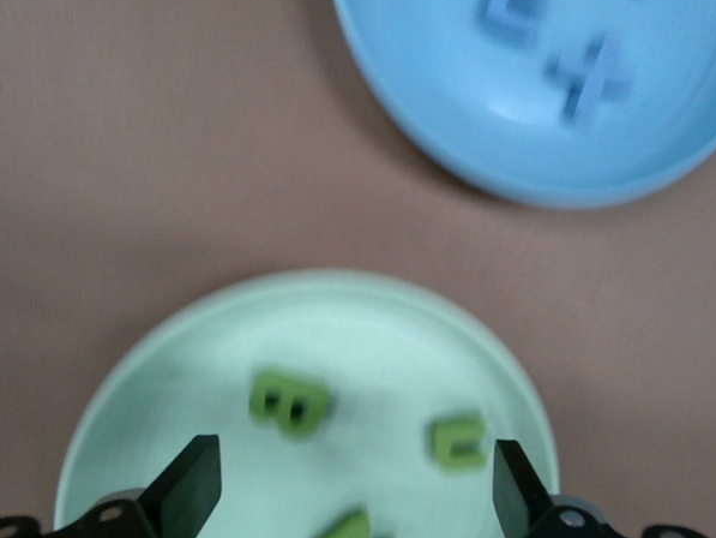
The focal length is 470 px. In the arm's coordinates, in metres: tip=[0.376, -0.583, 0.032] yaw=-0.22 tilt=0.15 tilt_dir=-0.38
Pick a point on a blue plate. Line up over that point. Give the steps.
Blue plate: pixel (555, 99)
Going straight down, the gripper lands at: (350, 419)
Gap right in the picture ≈ 0.095 m
Gap up in the picture ≈ 0.137 m
Picture right, in the arm's axes = (cos(yaw), sin(yaw)) = (cos(-0.22), sin(-0.22)) = (0.976, -0.218)
Picture up, in the arm's axes = (-sin(yaw), cos(yaw)) = (0.218, 0.976)
Move = gap right · picture right + gap up · picture up = 0.095 · (0.976, -0.218) + 0.137 · (0.218, 0.976) = (0.123, 0.113) m
Target = tip + move = (0.376, -0.583) + (0.123, 0.113) = (0.499, -0.470) m
Distance to move = √(0.123² + 0.113²) = 0.167 m
Lined up before the move (within 0.02 m)? 0.167 ≥ 0.02, so no
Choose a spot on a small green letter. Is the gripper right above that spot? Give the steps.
Small green letter: pixel (286, 399)
Going straight down, the gripper lands at: (350, 419)
Gap right in the picture ≈ -0.026 m
Gap up in the picture ≈ 0.013 m
Picture right, in the arm's axes = (cos(yaw), sin(yaw)) = (cos(-0.22), sin(-0.22)) = (0.976, -0.218)
Picture up, in the arm's axes = (-sin(yaw), cos(yaw)) = (0.218, 0.976)
Move = gap right · picture right + gap up · picture up = -0.026 · (0.976, -0.218) + 0.013 · (0.218, 0.976) = (-0.023, 0.018) m
Target = tip + move = (0.376, -0.583) + (-0.023, 0.018) = (0.353, -0.565) m
Distance to move = √((-0.023)² + 0.018²) = 0.029 m
Lined up (within 0.02 m)? 0.029 ≥ 0.02, so no
